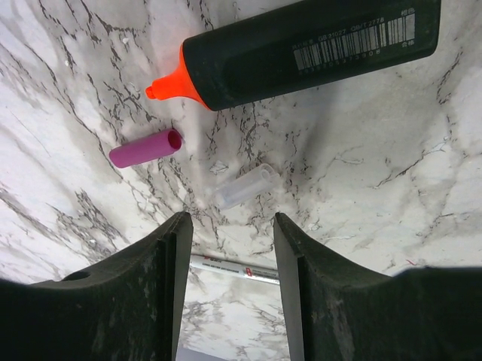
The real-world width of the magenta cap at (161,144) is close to 1 centimeter.
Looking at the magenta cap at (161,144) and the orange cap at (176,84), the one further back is the magenta cap.
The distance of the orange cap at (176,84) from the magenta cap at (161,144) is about 4 centimeters.
